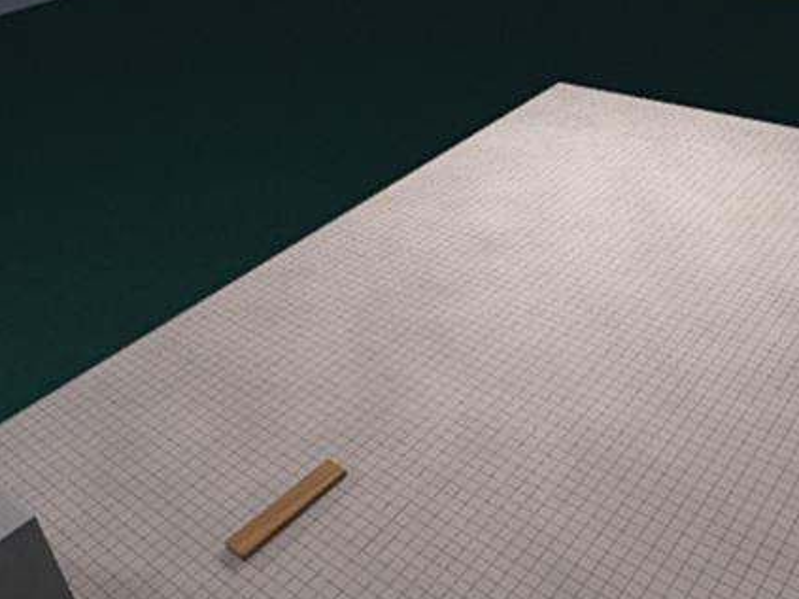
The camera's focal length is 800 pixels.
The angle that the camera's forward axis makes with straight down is 56 deg.
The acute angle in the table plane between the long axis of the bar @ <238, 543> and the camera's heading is 42 deg.
